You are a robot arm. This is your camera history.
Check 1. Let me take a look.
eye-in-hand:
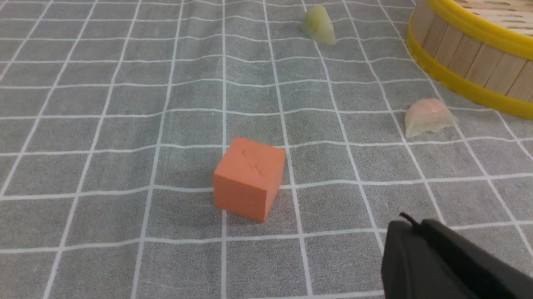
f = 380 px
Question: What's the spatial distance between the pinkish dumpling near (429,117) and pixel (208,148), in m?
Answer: roughly 0.187 m

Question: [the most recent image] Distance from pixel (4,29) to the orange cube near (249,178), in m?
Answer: roughly 0.325 m

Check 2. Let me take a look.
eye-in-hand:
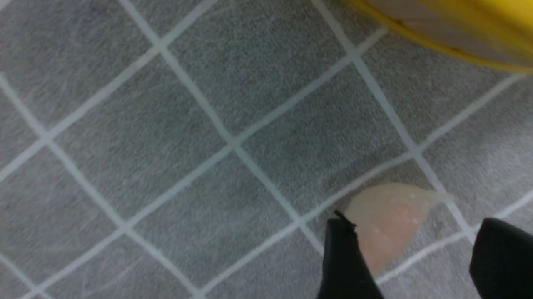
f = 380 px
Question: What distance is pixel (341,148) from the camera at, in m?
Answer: roughly 0.124 m

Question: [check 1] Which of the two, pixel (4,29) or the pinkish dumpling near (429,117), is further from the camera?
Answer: pixel (4,29)

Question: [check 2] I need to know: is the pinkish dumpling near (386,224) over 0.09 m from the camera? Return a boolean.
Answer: true

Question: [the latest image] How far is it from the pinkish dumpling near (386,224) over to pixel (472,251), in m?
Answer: roughly 0.029 m

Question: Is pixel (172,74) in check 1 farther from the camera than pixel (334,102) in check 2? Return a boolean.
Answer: true

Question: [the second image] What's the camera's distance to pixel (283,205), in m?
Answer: roughly 0.130 m

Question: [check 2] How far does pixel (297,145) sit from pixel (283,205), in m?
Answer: roughly 0.022 m

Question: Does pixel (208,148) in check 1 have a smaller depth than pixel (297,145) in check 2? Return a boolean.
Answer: false

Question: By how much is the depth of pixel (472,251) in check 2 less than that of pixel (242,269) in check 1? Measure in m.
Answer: 0.108 m

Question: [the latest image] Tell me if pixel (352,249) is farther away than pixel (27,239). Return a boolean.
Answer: false

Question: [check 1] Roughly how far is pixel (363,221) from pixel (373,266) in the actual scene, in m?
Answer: roughly 0.031 m

